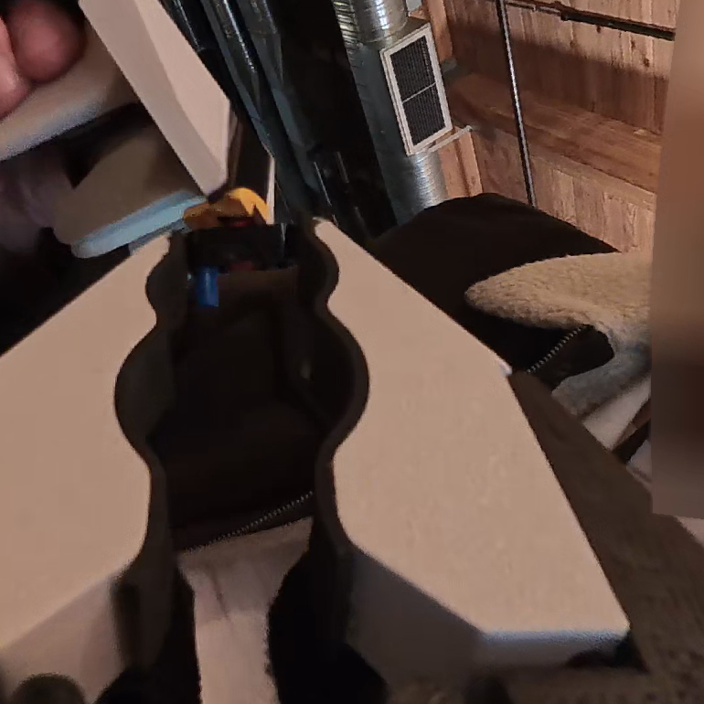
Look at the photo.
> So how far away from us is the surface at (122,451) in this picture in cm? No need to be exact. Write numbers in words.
eight centimetres
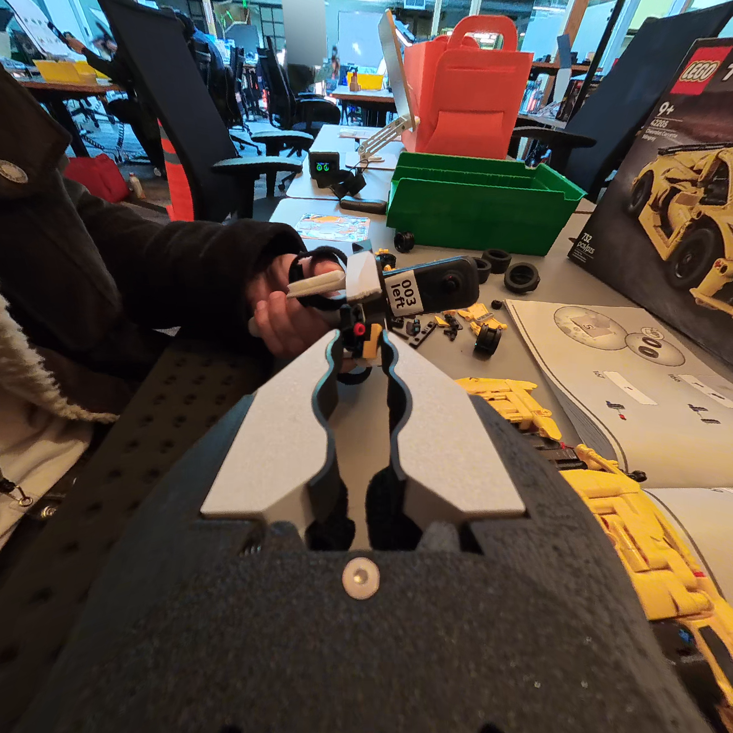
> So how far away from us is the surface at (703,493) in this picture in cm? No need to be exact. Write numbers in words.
twenty-one centimetres
